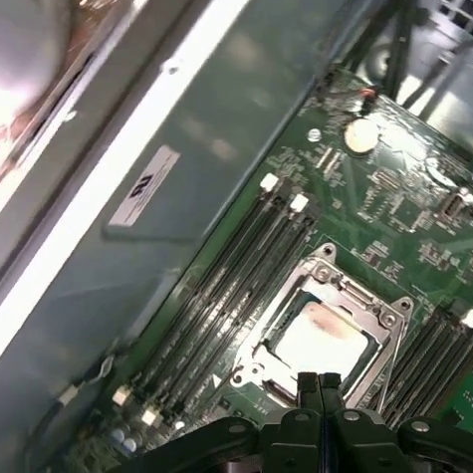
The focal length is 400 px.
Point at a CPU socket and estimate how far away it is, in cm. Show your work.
Pixel: (324, 324)
Edges: (268, 304), (376, 378)
Size in pixels = sqrt((376 - 268)^2 + (378 - 304)^2) = 131 px
True size: about 7.7 cm
Depth = focal length * true size / size in pixels = 400 * 7.7 / 131 = 23.5 cm
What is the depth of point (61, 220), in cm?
8.9
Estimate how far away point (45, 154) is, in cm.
8.8
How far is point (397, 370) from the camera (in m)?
0.230
